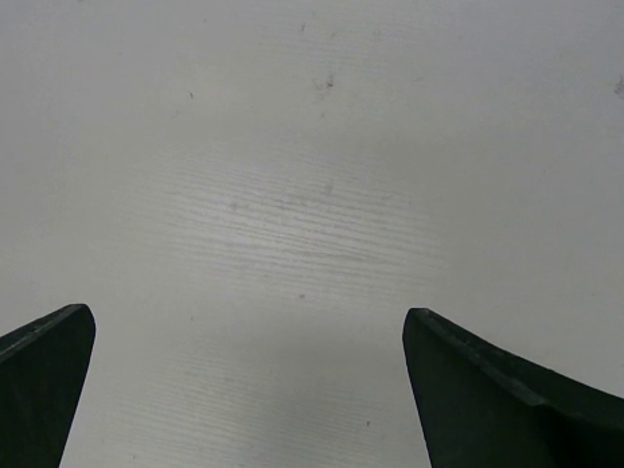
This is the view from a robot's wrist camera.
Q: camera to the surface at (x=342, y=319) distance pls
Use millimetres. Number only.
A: 346
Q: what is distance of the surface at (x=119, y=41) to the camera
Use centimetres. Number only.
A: 36.6
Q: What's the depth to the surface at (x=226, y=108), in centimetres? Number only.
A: 36.1
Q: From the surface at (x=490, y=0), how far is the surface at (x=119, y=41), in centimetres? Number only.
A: 25.6
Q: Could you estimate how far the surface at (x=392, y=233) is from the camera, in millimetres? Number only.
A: 352
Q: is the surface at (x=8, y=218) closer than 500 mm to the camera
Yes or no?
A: yes
